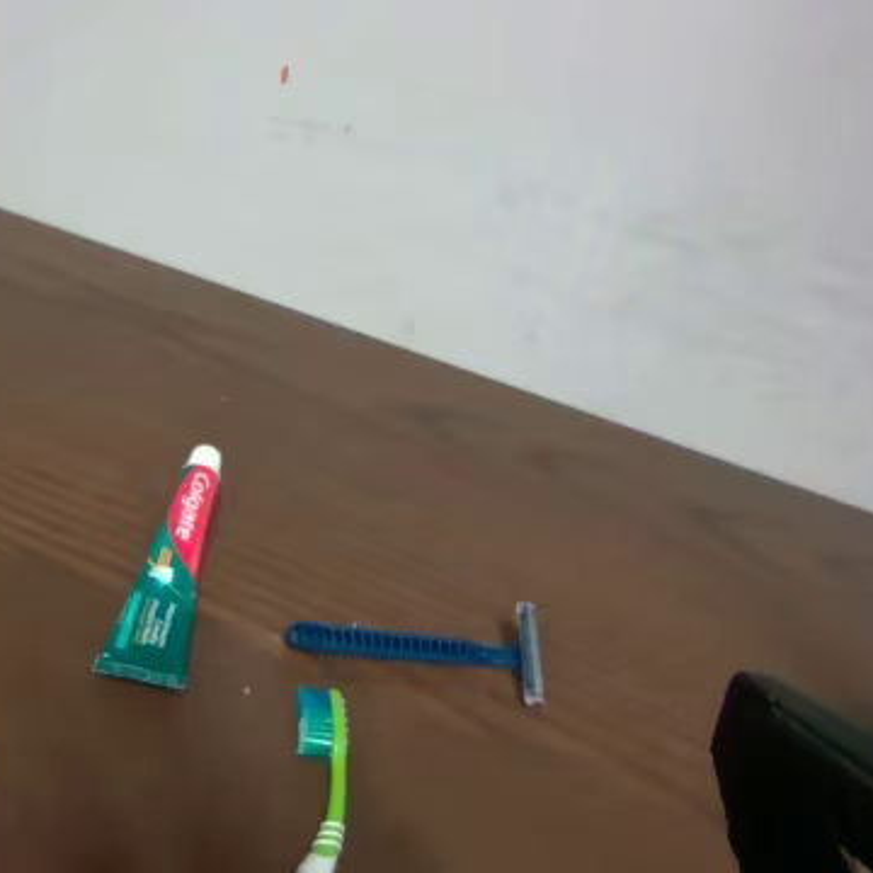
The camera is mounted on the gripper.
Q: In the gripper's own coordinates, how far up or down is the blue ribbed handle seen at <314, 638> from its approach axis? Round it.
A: Move the gripper 0.15 meters down.
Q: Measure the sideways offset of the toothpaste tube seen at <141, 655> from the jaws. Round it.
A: 0.07 meters to the left or so.
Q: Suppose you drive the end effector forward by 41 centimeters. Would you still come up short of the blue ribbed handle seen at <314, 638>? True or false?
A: False
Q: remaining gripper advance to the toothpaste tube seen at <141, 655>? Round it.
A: 0.16 meters along the approach axis.
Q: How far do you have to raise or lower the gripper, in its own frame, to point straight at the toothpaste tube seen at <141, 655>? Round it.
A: Move 0.13 meters down.
